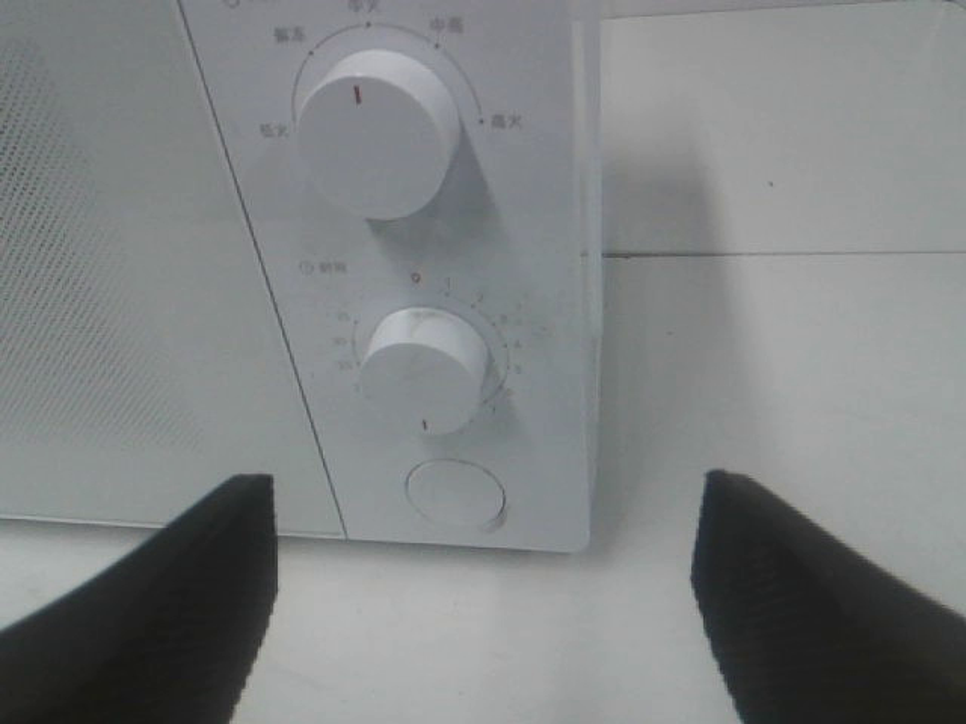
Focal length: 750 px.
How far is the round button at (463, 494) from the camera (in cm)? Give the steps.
Actual span ≈ 3.6 cm
Edge pixels: (407, 483), (504, 503)
Apparent span = √((504 - 407)² + (503 - 483)²) = 99 px
Depth = focal length · actual span / apparent span = 750 · 3.6 / 99 = 27.3 cm
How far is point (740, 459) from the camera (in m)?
0.343
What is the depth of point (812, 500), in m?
0.320
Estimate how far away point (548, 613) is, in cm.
28.4
